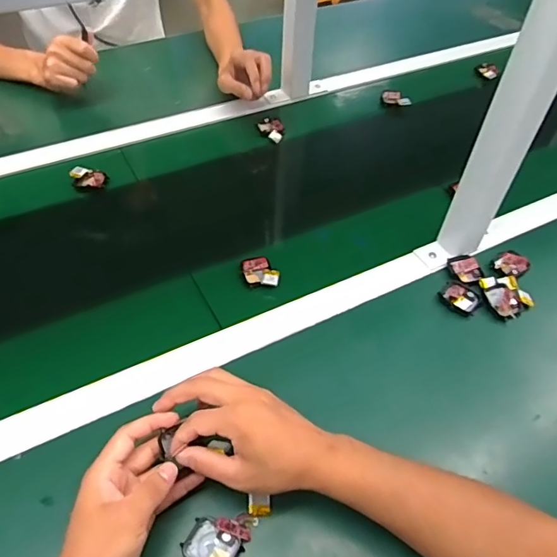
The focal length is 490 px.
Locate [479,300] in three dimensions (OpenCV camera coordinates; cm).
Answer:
(23.8, 2.7, 58.4)

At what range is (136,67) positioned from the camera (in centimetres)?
95.9

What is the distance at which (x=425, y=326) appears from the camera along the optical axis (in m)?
0.581

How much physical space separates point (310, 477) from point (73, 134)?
0.757 m

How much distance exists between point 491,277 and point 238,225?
0.836m

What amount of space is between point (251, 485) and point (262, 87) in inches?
23.25

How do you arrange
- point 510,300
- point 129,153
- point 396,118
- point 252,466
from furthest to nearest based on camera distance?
point 396,118 → point 129,153 → point 510,300 → point 252,466

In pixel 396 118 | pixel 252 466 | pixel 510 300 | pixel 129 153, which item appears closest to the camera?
pixel 252 466

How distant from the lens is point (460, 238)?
0.623 meters

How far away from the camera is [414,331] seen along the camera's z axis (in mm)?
580

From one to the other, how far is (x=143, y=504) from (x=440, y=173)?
0.752 m

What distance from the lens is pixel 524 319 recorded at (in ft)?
1.879

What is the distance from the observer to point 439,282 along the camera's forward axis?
1.967 feet

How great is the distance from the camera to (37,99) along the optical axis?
85.9cm

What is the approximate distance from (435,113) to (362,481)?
664 mm

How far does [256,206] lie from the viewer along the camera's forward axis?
1.322 meters

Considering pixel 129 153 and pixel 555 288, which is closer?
pixel 555 288

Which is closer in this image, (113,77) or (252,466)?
(252,466)

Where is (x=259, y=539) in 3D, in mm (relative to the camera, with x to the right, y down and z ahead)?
(-16, 226, 427)

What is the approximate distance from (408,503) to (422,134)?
67.3cm

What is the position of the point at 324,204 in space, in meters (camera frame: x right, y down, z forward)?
(0.098, -0.156, 1.036)

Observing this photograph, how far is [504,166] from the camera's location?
539 mm

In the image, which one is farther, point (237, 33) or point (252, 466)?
point (237, 33)
